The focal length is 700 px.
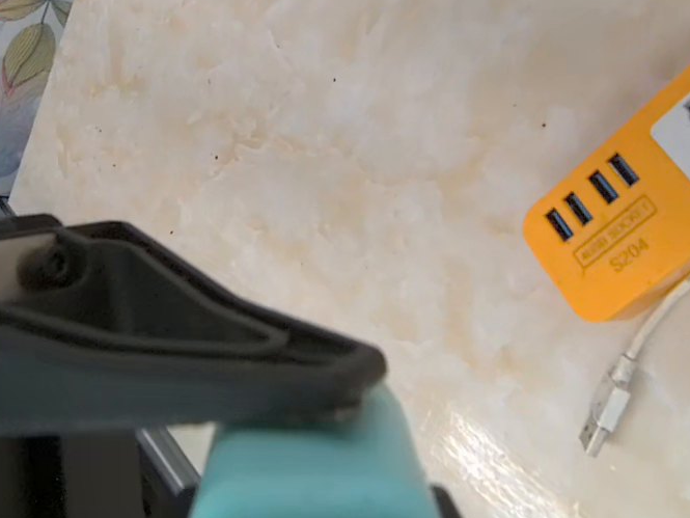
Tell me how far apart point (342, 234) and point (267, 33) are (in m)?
0.14

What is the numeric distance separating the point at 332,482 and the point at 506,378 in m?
0.26

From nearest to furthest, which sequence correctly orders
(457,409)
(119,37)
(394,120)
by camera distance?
(457,409) < (394,120) < (119,37)

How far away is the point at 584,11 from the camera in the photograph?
0.982ft

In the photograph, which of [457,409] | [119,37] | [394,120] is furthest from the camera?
[119,37]

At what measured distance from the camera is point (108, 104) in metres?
0.55

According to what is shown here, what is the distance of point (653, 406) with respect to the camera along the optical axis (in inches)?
11.33

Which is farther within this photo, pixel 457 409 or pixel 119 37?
pixel 119 37

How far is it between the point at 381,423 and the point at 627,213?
204 millimetres

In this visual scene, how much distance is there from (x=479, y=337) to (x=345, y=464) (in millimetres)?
265

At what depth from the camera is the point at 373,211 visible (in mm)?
375

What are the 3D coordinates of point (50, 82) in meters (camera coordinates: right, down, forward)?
(-0.274, -0.154, 0.614)

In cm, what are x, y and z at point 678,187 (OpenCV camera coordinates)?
(11.6, -2.5, 25.0)

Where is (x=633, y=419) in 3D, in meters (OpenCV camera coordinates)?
(0.112, 0.056, 0.292)

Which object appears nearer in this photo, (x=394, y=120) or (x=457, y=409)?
(x=457, y=409)

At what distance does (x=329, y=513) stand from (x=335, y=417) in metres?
0.01

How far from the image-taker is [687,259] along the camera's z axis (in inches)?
9.79

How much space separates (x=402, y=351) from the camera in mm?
363

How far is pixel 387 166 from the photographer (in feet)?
1.21

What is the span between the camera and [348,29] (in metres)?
0.39

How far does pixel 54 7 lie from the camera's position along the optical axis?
0.64 m

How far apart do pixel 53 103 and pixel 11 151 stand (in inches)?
4.61
